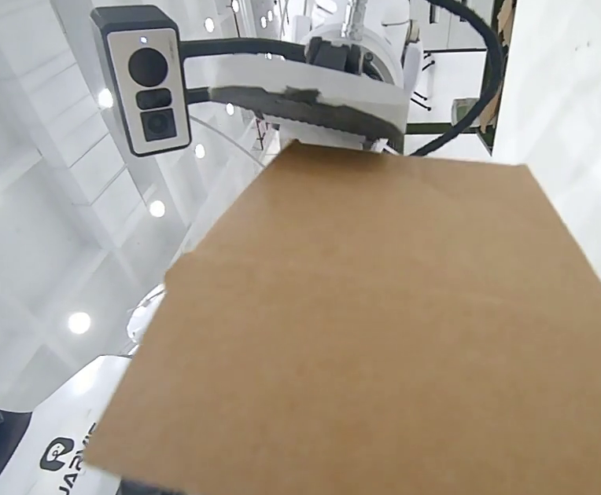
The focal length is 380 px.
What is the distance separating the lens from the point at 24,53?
3.881 meters

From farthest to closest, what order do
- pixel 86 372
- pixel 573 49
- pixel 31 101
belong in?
pixel 31 101
pixel 86 372
pixel 573 49

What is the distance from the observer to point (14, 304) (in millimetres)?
3837

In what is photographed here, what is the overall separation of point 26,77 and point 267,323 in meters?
4.939

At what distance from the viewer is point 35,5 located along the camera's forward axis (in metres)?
3.965

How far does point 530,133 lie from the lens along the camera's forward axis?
42.7cm

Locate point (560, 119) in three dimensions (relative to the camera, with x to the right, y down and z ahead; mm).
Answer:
(268, -136, 355)

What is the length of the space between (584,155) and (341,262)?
36.0 centimetres

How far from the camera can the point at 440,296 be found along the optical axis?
6.8cm

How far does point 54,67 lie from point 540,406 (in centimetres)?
520.9

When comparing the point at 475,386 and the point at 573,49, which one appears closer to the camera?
the point at 475,386

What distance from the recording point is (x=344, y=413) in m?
0.055

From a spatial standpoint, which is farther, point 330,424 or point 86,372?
point 86,372

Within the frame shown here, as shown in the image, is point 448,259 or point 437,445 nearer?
point 437,445

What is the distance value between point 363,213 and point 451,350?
0.131ft

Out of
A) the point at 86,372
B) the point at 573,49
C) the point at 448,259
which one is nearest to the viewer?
the point at 448,259

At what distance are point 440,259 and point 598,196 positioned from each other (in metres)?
0.325

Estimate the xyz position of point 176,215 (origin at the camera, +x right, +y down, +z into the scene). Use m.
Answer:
(-1.746, -0.463, 5.578)

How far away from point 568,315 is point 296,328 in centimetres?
5.0

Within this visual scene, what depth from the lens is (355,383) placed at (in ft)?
0.189

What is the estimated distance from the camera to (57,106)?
4151 millimetres

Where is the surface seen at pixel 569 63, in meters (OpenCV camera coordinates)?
(0.261, -0.183, 0.329)

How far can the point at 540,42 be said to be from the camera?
1.272 ft
